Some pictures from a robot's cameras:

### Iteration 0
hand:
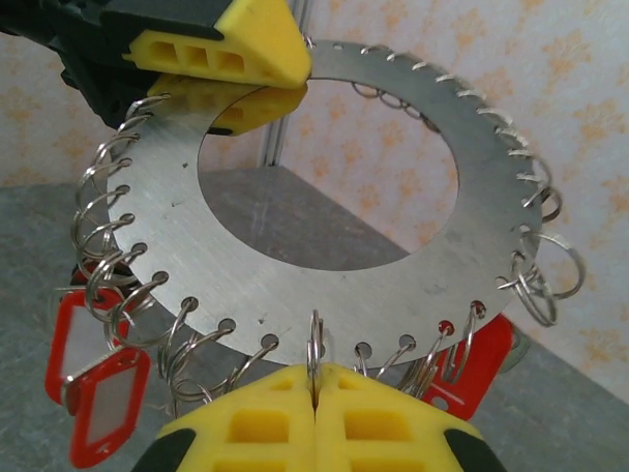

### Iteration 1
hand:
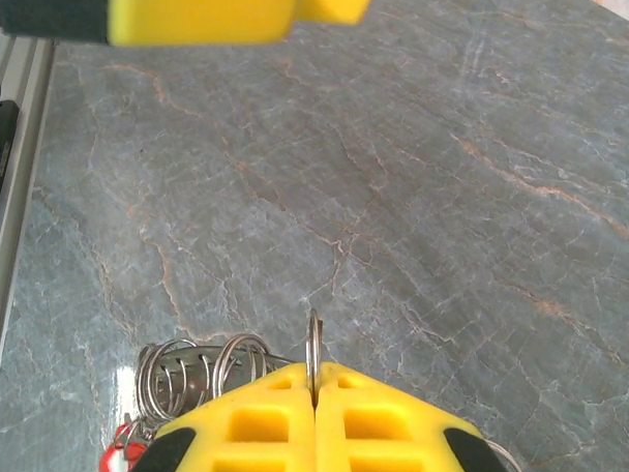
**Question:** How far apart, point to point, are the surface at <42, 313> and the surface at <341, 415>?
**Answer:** 0.295 m

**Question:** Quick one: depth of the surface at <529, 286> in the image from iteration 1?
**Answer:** 0.280 m

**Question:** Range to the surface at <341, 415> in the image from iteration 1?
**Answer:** 0.069 m

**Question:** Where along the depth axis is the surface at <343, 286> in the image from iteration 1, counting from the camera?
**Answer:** 0.288 m

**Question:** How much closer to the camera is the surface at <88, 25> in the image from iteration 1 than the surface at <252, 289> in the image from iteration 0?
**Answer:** 0.025 m

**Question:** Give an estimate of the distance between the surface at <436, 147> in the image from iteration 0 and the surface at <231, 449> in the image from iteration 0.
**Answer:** 0.646 m

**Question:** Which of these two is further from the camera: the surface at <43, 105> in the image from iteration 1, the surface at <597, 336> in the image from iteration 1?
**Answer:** the surface at <43, 105> in the image from iteration 1

